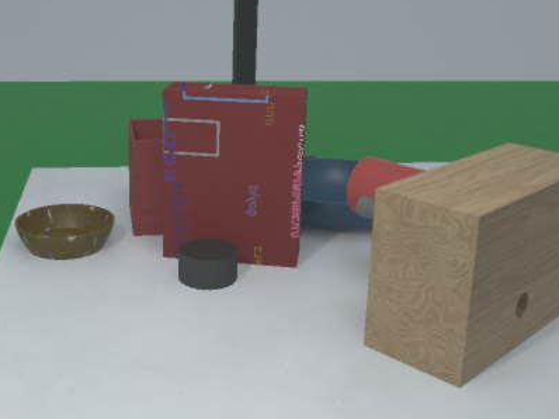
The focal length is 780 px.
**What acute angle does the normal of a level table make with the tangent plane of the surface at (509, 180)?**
about 90 deg

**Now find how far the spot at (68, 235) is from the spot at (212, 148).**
about 16 cm

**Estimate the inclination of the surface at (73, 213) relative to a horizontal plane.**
about 70 deg

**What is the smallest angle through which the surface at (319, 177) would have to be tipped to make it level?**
about 52 deg

